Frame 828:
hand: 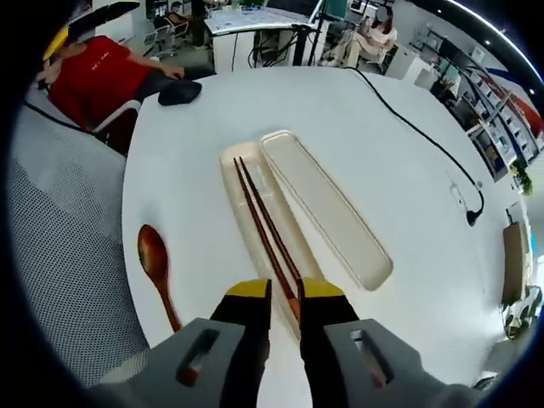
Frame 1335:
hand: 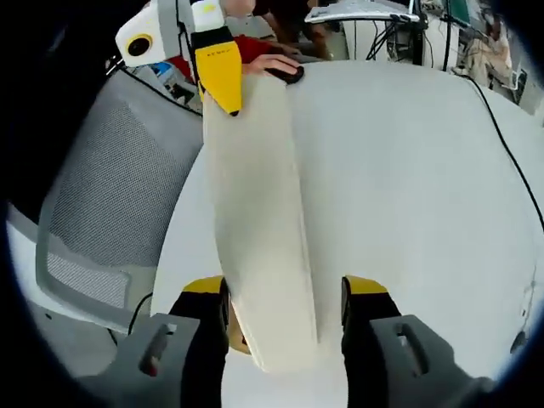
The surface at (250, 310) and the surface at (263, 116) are 125 millimeters apart.
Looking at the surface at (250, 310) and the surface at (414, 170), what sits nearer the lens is the surface at (250, 310).
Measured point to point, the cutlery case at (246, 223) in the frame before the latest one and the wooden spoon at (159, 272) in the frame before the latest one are 112 millimeters apart.
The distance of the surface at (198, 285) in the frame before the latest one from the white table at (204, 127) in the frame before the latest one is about 222 millimeters.
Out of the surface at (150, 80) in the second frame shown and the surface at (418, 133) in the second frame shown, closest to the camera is the surface at (418, 133) in the second frame shown.
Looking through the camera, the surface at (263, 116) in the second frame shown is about 103 millimeters away.
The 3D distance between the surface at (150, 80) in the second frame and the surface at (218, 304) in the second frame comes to 390 millimeters.
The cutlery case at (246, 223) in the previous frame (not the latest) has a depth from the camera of 186 millimeters.
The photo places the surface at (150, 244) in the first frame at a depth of 151 millimeters.
